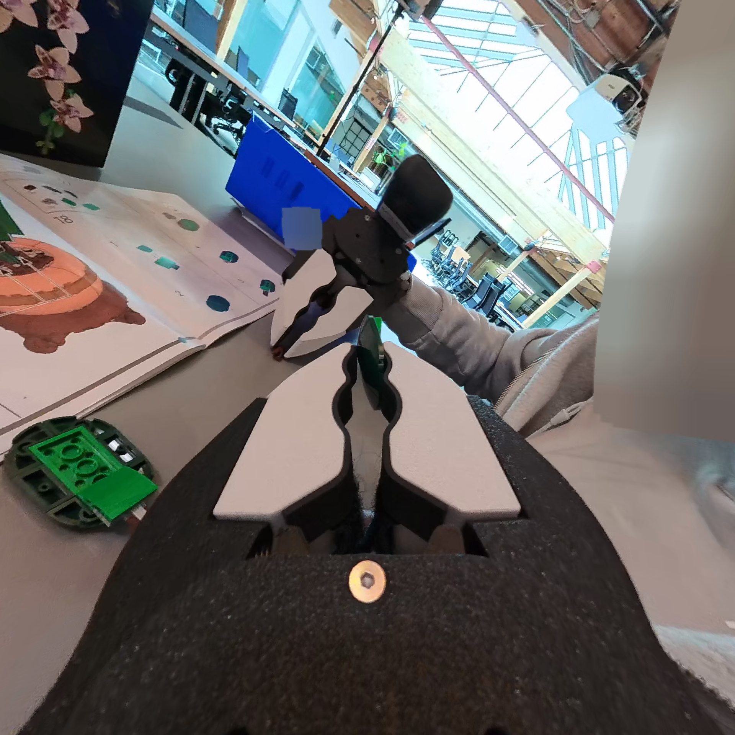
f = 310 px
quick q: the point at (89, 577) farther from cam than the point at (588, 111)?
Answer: no
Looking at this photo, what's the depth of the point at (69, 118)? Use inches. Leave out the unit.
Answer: 9.4
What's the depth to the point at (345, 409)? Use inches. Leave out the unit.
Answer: 4.0
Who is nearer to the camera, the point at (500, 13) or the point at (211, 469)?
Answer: point at (211, 469)
